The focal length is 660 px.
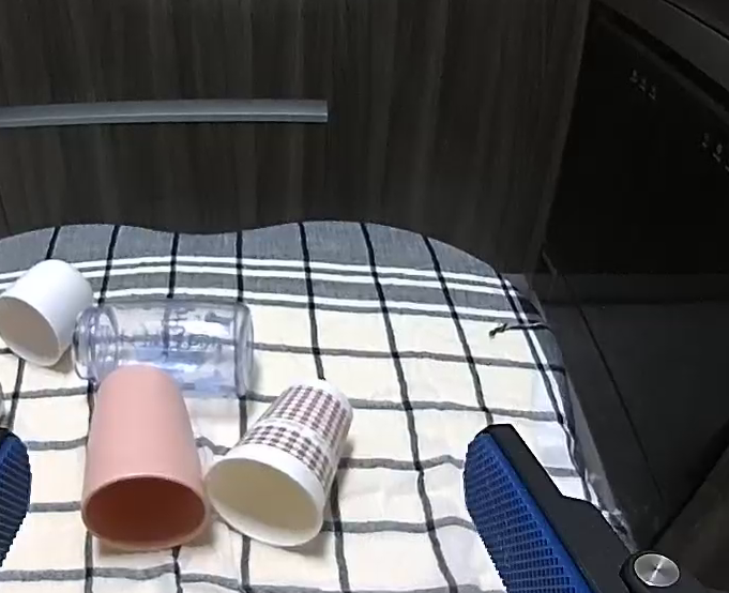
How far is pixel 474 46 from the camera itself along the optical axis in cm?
97.5

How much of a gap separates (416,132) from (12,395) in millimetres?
792

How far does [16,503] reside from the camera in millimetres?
102

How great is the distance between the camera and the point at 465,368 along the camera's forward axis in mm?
513

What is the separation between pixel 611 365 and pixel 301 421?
67.0cm

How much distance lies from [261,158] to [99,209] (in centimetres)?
31.0

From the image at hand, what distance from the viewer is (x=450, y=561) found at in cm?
37.4

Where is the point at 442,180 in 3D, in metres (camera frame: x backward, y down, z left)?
(-1.122, -0.197, -0.137)

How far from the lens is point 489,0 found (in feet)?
3.042

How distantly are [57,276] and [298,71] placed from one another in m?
0.627

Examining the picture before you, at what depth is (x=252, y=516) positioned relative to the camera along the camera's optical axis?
0.374 m

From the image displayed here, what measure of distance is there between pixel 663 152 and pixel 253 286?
536mm

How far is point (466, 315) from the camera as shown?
0.562 m

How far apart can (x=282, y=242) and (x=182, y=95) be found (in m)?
0.489

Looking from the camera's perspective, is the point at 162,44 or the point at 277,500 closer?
the point at 277,500

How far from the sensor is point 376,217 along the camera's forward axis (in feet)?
3.799

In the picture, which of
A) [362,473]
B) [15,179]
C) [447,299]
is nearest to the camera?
[362,473]

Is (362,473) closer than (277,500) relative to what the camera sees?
No

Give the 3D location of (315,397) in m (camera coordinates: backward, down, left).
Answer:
(-0.408, 0.063, 0.030)

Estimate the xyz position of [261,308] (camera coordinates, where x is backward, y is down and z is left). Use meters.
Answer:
(-0.548, 0.011, 0.086)

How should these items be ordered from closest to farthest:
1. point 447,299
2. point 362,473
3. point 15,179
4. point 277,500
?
point 277,500
point 362,473
point 447,299
point 15,179

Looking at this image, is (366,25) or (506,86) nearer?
(366,25)

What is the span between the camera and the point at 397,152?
3.550ft
